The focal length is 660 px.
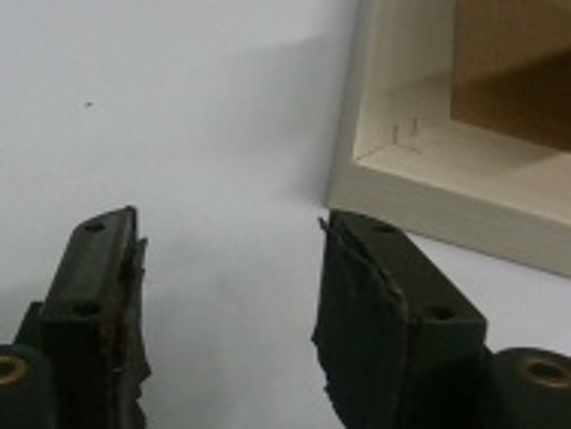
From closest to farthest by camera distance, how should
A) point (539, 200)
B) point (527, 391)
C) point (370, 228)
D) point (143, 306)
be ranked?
point (527, 391)
point (370, 228)
point (143, 306)
point (539, 200)

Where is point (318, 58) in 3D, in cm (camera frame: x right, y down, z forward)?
(0.9, -4.6, 20.2)

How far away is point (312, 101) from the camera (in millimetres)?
191

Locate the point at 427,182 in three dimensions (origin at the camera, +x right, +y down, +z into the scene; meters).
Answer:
(0.032, -0.007, 0.161)

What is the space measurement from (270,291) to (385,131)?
49 mm

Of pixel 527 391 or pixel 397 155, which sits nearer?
pixel 527 391

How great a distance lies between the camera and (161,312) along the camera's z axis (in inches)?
5.63

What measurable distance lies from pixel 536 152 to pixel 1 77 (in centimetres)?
13.9

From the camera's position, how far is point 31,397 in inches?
2.50

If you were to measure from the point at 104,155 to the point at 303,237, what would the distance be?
0.054 meters

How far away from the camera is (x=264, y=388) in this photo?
0.458 feet

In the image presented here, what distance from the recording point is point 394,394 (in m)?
0.079

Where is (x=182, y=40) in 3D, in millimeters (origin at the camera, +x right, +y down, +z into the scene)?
(-31, -51, 193)

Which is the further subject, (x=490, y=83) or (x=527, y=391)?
(x=490, y=83)

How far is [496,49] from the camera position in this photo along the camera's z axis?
7.78 inches

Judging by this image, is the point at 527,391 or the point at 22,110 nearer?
the point at 527,391

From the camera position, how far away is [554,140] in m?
0.182

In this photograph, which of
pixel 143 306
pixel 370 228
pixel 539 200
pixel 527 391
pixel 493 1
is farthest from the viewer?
pixel 493 1

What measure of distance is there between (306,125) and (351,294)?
0.098 meters

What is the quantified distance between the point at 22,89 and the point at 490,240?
126mm

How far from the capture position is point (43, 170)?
0.156m

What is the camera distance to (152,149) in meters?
0.168

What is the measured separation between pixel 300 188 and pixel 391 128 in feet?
0.087
